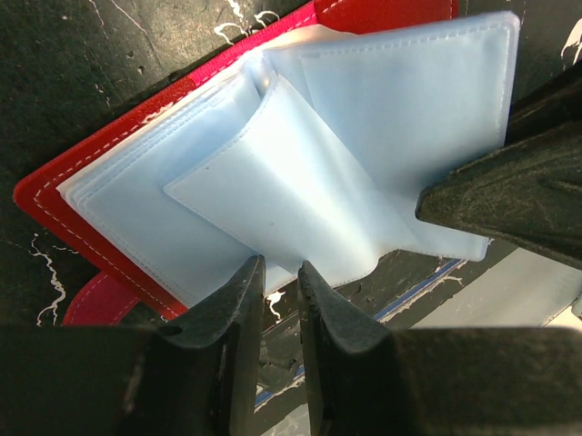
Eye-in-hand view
Prompt: How far does the arm still need to advance before the fingertips are even with the card holder at 304,158? Tell me briefly.
Response: 0.01 m or so.

